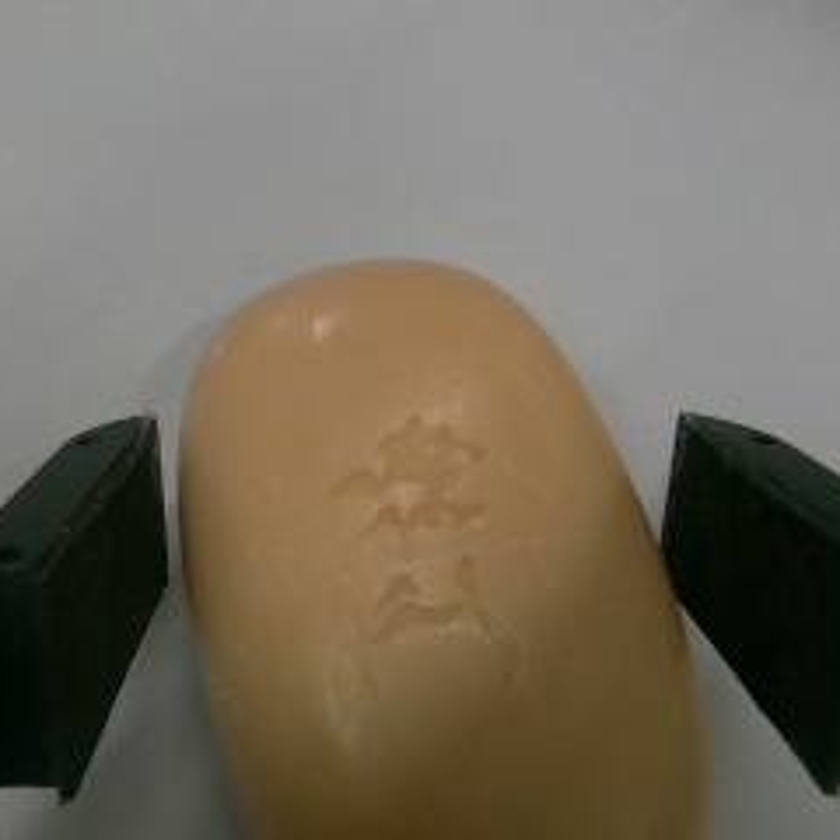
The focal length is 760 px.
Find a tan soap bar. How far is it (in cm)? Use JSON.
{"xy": [453, 684], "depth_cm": 8.2}
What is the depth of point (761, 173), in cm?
14.2
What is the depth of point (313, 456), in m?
0.094
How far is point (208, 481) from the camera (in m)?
0.084
